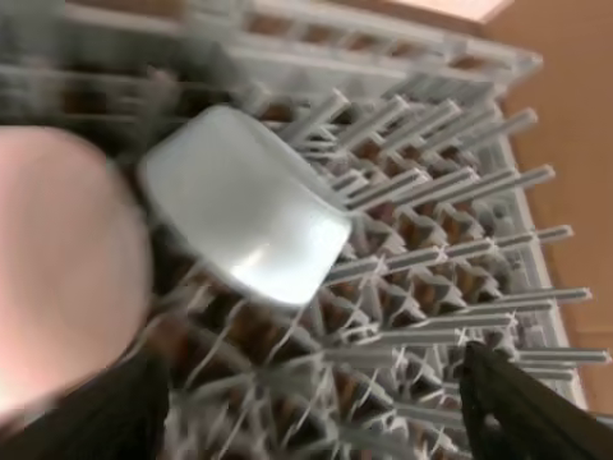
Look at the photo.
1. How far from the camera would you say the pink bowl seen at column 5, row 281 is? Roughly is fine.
13 cm
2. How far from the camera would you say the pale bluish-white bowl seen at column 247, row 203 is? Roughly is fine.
19 cm
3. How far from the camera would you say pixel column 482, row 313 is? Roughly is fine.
36 cm
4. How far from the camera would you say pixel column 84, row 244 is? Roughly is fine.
16 cm
